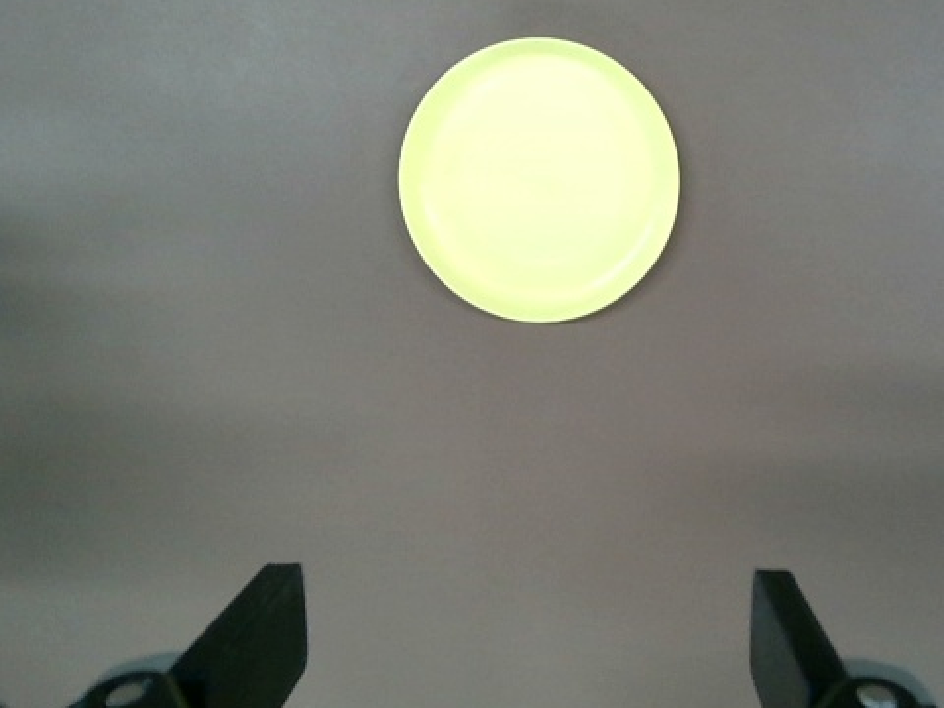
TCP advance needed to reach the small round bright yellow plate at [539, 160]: 36.4 centimeters
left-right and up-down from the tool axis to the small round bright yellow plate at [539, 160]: 1.7 centimeters to the left / 12.0 centimeters up
